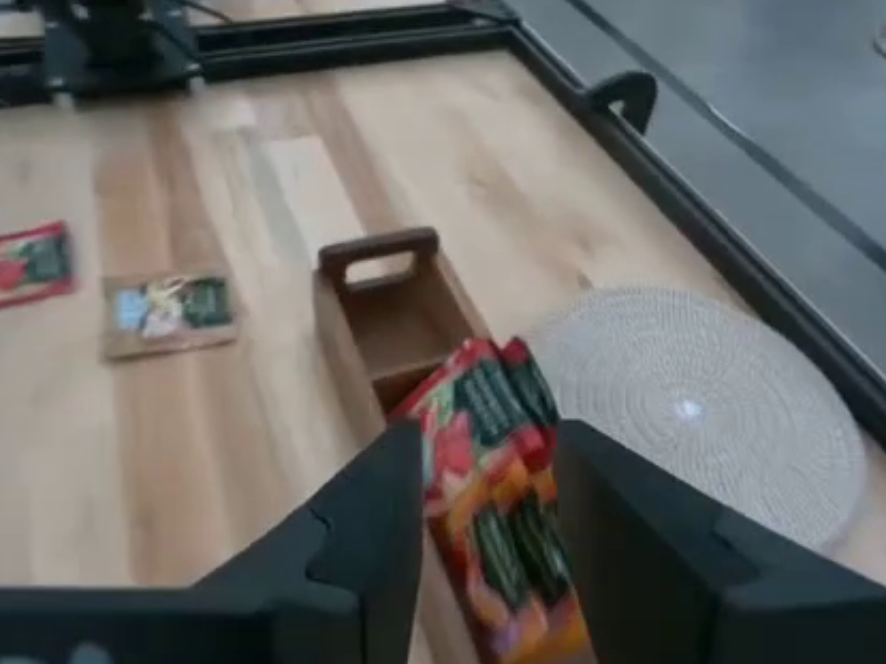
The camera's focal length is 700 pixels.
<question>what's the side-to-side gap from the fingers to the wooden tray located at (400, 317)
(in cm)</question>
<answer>left: 2.5</answer>
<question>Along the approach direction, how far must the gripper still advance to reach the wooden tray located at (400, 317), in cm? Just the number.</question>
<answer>30.1</answer>
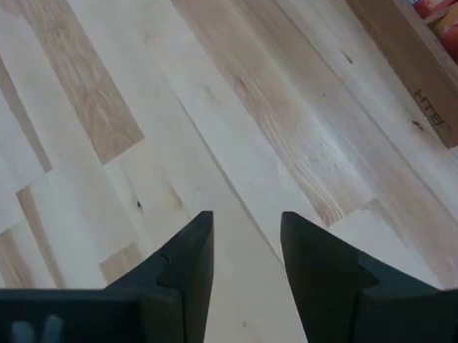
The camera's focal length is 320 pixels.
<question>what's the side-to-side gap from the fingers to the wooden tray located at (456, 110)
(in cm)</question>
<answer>right: 15.2</answer>
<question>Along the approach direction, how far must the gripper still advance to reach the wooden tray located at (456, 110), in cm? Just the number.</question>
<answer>12.1</answer>
